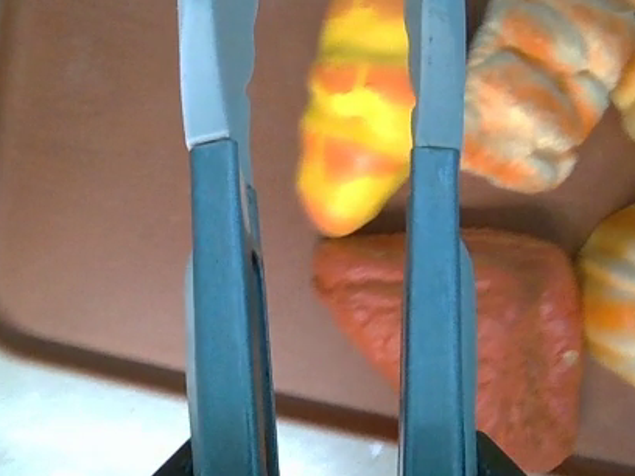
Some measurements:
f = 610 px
the spot at column 133, row 248 distance from viewpoint = 29 centimeters
the spot at column 338, row 55 range from camera = 24 centimeters
nearest pick (the spot at column 301, row 346, the spot at column 491, row 349) = the spot at column 491, row 349
which farther the spot at column 449, row 400 vs the spot at column 568, row 448 = the spot at column 568, row 448
depth to the spot at column 589, row 360 = 29 centimeters
measured distance the spot at column 449, row 400 to the spot at column 491, row 349 = 17 centimeters
